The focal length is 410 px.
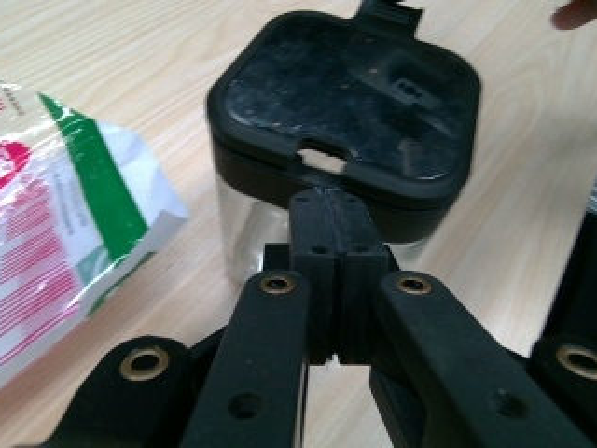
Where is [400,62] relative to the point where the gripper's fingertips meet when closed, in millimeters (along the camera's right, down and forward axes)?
(23, -53, 17)

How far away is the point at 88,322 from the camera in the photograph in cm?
16.1

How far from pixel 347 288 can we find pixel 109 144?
9.4 centimetres

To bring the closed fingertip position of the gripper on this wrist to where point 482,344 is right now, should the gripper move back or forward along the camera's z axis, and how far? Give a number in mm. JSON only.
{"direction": "back", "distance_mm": 53}

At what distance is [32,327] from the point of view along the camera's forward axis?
9.9 centimetres

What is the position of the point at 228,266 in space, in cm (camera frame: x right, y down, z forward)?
(-3.0, 1.8, 17.1)

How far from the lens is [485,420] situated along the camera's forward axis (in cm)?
4.6

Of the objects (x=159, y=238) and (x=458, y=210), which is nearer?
(x=159, y=238)

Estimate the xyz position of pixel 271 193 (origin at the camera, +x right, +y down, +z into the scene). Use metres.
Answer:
(-0.007, -0.008, 0.105)

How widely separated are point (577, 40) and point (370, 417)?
1.145ft

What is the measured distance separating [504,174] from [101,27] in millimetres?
282

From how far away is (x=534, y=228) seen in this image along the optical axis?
212mm

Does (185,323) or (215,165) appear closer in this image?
(215,165)

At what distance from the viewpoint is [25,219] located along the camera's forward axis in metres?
0.115

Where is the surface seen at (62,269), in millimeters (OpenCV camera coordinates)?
(-61, 12, 103)

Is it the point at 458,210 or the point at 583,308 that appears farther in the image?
the point at 583,308

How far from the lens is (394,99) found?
118 mm

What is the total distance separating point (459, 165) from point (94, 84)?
22.7 centimetres

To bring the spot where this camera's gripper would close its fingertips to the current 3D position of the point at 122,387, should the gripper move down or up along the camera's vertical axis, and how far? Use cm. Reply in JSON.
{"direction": "down", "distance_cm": 2.0}

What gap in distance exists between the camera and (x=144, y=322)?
16.3 centimetres

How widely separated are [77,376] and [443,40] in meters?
0.321

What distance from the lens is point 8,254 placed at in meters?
0.108

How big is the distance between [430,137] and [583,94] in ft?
0.826

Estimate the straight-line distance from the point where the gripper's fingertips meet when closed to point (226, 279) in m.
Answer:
0.081

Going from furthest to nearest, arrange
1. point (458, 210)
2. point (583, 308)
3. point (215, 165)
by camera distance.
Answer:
point (583, 308) > point (458, 210) > point (215, 165)

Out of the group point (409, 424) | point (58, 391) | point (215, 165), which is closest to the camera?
point (409, 424)

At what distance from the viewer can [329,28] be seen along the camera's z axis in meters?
0.136
